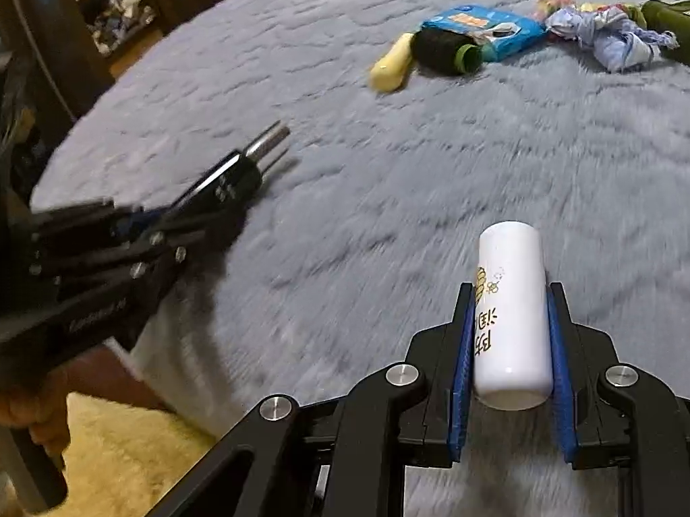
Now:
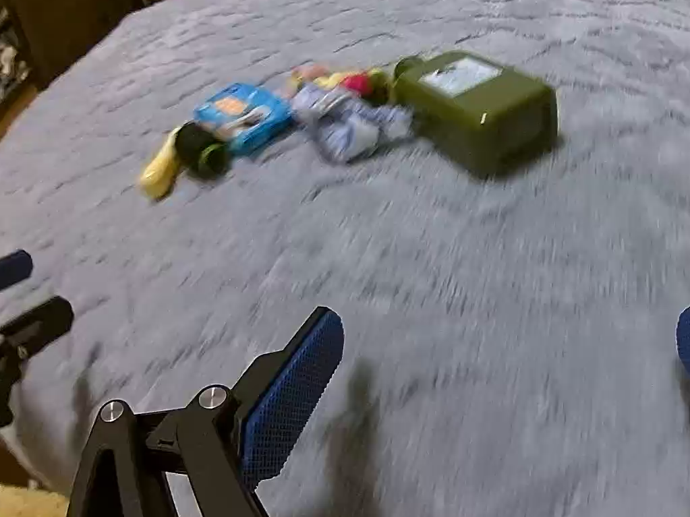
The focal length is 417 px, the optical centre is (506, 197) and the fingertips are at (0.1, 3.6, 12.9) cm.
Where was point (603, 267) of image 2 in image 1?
out of view
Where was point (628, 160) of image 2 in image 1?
out of view
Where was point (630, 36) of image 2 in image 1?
out of view
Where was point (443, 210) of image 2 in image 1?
out of view
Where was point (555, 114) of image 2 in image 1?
out of view
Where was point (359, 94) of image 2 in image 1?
[629, 17]
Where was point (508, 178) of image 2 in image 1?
out of view
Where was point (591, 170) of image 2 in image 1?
out of view
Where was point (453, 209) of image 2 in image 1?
out of view
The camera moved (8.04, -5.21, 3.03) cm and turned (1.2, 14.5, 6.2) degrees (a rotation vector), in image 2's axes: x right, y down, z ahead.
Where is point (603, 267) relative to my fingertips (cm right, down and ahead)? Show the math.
In image 1: out of view, so can't triangulate
Depth ≈ 15.0 cm
Right of the camera = (x - centre x) × depth / focal length = (603 - 506) × 15.0 / 417 = 3.5 cm
Down from the camera = (y - centre y) × depth / focal length = (267 - 197) × 15.0 / 417 = 2.5 cm
Offset = (right, down, depth) - fingertips = (3.5, 2.5, 15.0) - (0.1, 3.6, 12.9) = (3.4, -1.1, 2.1) cm
If I closed now, would that point be between the fingertips? no
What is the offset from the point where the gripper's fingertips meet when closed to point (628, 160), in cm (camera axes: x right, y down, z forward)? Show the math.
In image 1: out of view, so can't triangulate
Depth ≈ 19.0 cm
Right of the camera ≈ 5.8 cm
Down from the camera ≈ -1.8 cm
Offset = (right, down, depth) - fingertips = (5.8, -1.8, 19.0) - (0.1, 3.6, 12.9) = (5.7, -5.4, 6.1) cm
If I closed now, would that point be between the fingertips? no
